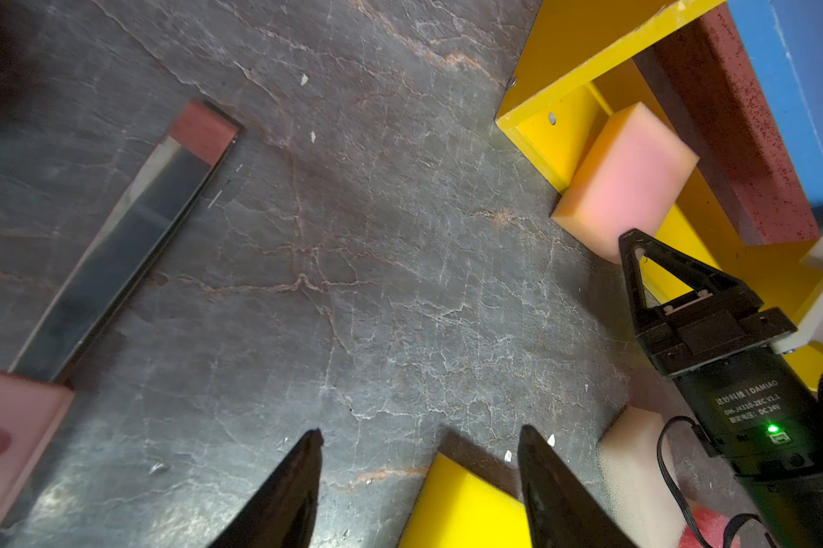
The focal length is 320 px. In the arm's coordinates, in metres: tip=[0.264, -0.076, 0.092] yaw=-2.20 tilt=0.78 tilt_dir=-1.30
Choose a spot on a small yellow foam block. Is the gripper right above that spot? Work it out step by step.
Small yellow foam block: at (637, 165)
Going straight down, the gripper lands at: (330, 386)
Offset right in the image ≈ 0.225 m
Offset up in the image ≈ 0.141 m
Image right, in the arm's axes = (cos(yaw), sin(yaw)) = (cos(-2.20), sin(-2.20)) = (-0.589, -0.808)
Image up, in the arm's axes = (-sin(yaw), cos(yaw)) = (0.808, -0.589)
Move = offset right × image right + offset up × image up = 0.225 × (-0.589, -0.808) + 0.141 × (0.808, -0.589) = (-0.019, -0.265) m
New position = tip + move = (0.264, -0.076) + (-0.019, -0.265) = (0.245, -0.341) m
Length of the move = √((-0.019)² + (-0.265)²) = 0.266 m
Lined up (within 0.02 m)? 0.266 ≥ 0.02, so no
